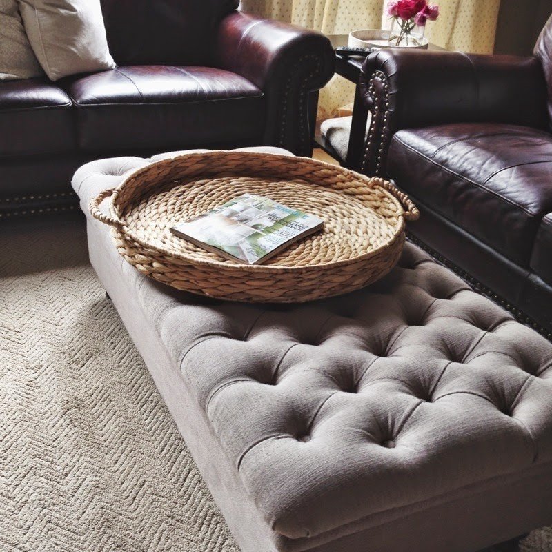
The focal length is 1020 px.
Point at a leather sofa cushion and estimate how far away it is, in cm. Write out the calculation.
Location: (165, 108)
Endpoints: (76, 107), (263, 107)
Apparent span = 263 - 76 = 187 px
True span ≈ 59.9 cm
Distance = focal length × true span / apparent span = 1020 × 59.9 / 187 = 326.7 cm
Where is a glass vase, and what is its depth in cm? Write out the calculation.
Location: (406, 34)
Endpoints: (390, 30), (423, 37)
Apparent span = √((423 - 390)² + (37 - 30)²) = 34 px
True span ≈ 12.1 cm
Distance = focal length × true span / apparent span = 1020 × 12.1 / 34 = 363.0 cm
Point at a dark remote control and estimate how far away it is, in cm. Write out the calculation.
Location: (354, 51)
Endpoints: (335, 51), (378, 49)
Apparent span = √((378 - 335)² + (51 - 49)²) = 43 px
True span ≈ 14.9 cm
Distance = focal length × true span / apparent span = 1020 × 14.9 / 43 = 353.4 cm
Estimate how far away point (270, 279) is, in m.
2.187
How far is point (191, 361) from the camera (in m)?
2.061
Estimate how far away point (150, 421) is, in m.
2.443
